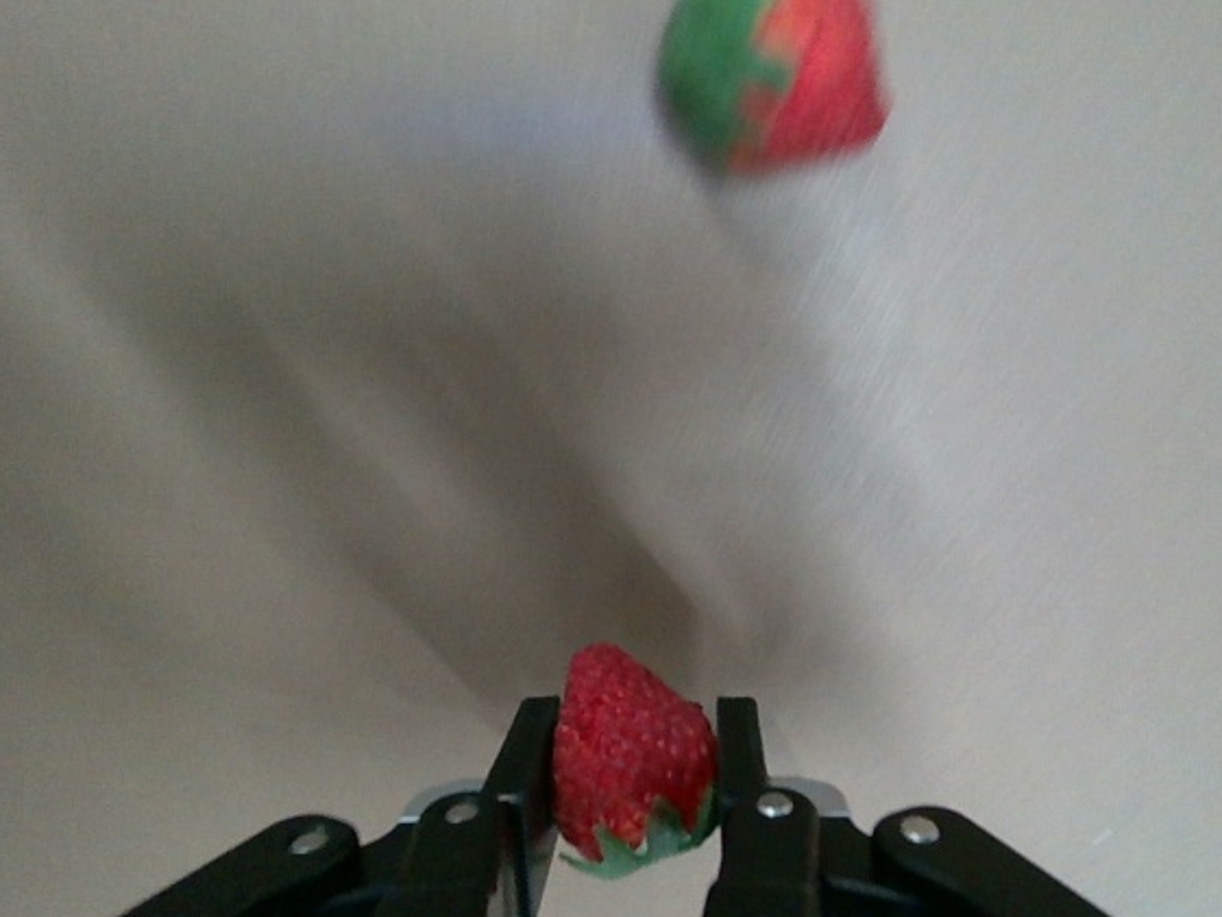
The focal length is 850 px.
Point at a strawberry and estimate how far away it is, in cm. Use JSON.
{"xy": [632, 759], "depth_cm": 12.2}
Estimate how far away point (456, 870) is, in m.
0.093
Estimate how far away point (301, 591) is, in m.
0.151
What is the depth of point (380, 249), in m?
0.139
